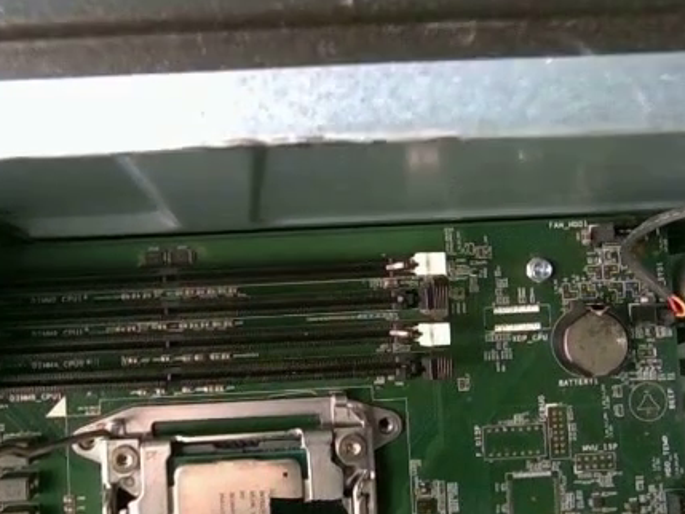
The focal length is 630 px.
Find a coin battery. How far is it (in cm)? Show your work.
Pixel: (589, 339)
Opposite edges: (551, 340), (629, 340)
Size in the image = 629 − 551 = 78 px
Physical size ≈ 2.3 cm
Depth = focal length × physical size ÷ size in the image = 630 × 2.3 ÷ 78 = 18.6 cm
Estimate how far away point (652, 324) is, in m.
0.201
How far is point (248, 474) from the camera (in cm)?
18.9
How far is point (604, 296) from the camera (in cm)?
20.2
